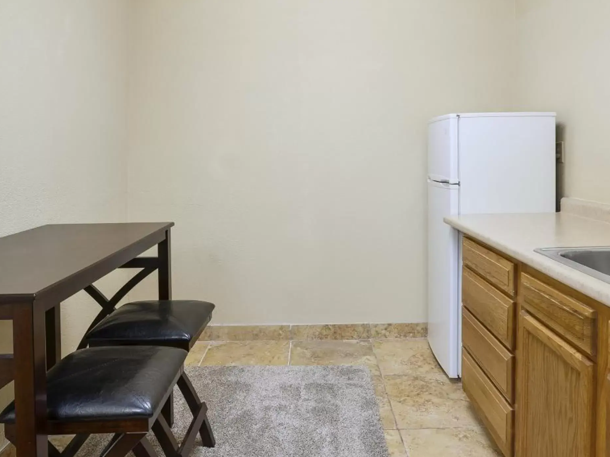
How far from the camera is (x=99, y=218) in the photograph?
10.0 ft

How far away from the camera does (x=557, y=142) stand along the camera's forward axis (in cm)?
287

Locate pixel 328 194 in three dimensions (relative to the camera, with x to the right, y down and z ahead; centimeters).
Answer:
(16, -23, 355)

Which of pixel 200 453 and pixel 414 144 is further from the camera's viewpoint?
pixel 414 144

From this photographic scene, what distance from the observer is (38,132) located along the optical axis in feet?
7.78

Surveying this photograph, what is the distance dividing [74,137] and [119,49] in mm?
890

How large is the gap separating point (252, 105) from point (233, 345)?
1625mm

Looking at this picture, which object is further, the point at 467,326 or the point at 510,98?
the point at 510,98

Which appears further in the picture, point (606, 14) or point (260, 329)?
point (260, 329)

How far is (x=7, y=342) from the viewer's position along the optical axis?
210 cm

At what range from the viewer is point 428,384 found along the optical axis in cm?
285

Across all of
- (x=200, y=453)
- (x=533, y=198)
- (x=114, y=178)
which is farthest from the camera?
(x=114, y=178)

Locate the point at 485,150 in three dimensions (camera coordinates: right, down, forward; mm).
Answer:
(961, -413, 2718)

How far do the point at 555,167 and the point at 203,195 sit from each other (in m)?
2.20

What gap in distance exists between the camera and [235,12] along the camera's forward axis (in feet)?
11.4

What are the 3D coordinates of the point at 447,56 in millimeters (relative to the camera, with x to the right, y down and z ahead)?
(958, -1158, 3458)

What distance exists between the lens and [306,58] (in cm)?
349

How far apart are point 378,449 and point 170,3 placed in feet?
9.82

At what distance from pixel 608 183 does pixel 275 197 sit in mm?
2002

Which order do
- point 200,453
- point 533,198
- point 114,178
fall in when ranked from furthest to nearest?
1. point 114,178
2. point 533,198
3. point 200,453

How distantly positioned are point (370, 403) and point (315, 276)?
1.15 m

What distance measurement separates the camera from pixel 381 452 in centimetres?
218

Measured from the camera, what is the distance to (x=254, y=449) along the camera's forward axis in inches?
88.1
